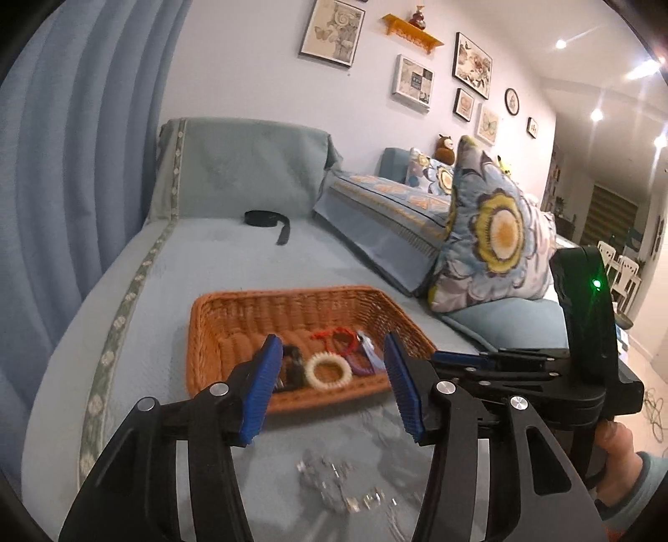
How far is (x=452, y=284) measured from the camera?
0.486 m

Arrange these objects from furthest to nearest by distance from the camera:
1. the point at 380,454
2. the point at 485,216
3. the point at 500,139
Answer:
1. the point at 500,139
2. the point at 485,216
3. the point at 380,454

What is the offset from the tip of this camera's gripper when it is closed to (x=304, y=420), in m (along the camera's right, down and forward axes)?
(-0.031, 0.124, 0.119)

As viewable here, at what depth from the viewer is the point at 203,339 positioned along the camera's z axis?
0.862 feet

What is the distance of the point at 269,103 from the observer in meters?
1.026

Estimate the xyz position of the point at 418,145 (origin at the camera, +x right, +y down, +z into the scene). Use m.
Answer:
(0.547, -0.846, 1.449)

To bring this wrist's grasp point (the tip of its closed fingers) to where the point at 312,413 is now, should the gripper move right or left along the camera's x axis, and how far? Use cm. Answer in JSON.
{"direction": "left", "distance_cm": 2.4}

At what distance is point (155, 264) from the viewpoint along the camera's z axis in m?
0.508

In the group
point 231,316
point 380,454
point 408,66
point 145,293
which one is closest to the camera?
point 380,454

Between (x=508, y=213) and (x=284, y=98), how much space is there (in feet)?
3.738

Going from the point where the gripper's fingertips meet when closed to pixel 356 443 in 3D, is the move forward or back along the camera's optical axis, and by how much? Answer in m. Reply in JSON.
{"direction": "forward", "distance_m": 0.100}

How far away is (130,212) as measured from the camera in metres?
0.729

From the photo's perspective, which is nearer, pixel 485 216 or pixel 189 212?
pixel 485 216

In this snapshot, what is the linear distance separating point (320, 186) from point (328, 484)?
3.704 feet

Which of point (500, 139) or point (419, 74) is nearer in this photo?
point (419, 74)

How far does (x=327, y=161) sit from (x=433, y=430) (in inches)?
49.92

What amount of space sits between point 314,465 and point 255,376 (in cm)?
18.3

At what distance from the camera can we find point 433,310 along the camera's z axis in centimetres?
52.3

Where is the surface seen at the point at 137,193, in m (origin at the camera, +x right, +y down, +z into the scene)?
(-0.801, -0.338, 0.785)

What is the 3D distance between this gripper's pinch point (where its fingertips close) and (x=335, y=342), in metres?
0.230

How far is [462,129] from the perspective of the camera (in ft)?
4.968

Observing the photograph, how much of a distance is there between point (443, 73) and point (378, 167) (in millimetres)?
916

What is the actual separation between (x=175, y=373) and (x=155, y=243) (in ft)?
1.763

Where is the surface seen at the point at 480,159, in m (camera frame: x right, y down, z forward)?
(0.300, -0.238, 0.425)

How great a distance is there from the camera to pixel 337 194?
1.026 meters

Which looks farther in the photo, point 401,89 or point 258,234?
point 401,89

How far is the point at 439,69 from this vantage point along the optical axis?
121.6cm
